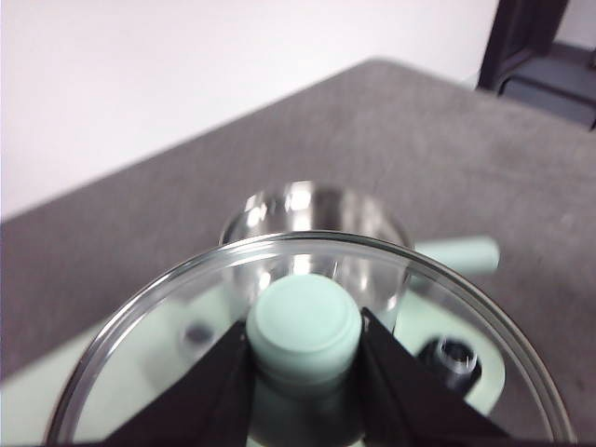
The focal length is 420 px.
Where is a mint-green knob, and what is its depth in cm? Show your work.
Position in the image: (303, 323)
Opposite edges: (304, 275), (304, 388)
Span in the image = 388 − 275 = 113 px
Real span ≈ 3.0 cm
Distance = focal length × real span / span in the image = 420 × 3.0 / 113 = 11.2 cm
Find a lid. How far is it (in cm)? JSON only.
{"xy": [104, 395], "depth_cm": 14.5}
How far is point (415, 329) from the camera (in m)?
0.387
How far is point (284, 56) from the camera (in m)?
0.775
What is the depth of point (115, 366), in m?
0.152
